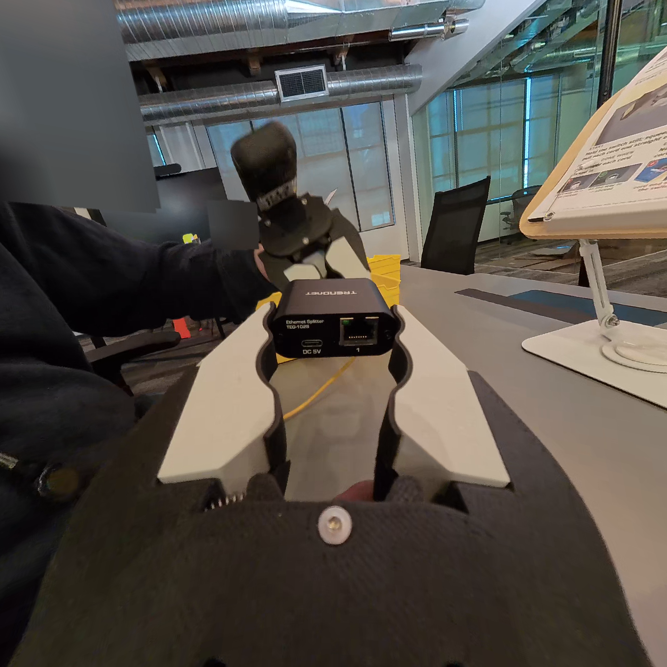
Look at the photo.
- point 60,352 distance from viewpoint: 0.33 m
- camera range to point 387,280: 0.57 m
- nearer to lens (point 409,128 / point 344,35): Point 344,35
